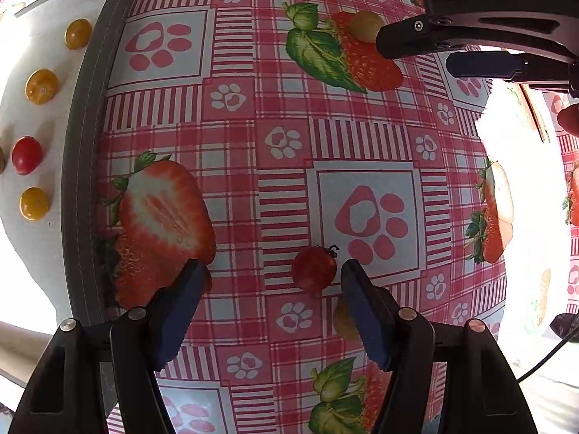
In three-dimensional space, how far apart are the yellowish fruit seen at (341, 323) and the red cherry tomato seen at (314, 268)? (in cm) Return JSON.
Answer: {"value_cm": 3.3}
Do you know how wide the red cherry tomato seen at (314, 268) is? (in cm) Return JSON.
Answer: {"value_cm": 2.2}
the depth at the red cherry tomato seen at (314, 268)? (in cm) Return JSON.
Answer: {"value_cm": 11.3}
